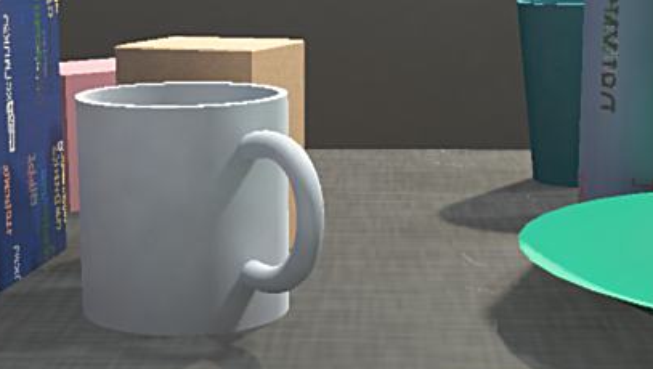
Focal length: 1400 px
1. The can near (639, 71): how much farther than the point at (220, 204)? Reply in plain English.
From the camera, the can near (639, 71) is more distant than the point at (220, 204) by 16.0 cm.
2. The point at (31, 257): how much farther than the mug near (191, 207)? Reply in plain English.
From the camera, the point at (31, 257) is more distant than the mug near (191, 207) by 10.1 cm.
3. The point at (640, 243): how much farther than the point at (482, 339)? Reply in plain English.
From the camera, the point at (640, 243) is more distant than the point at (482, 339) by 10.3 cm.
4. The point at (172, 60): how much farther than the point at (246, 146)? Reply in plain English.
From the camera, the point at (172, 60) is more distant than the point at (246, 146) by 11.0 cm.
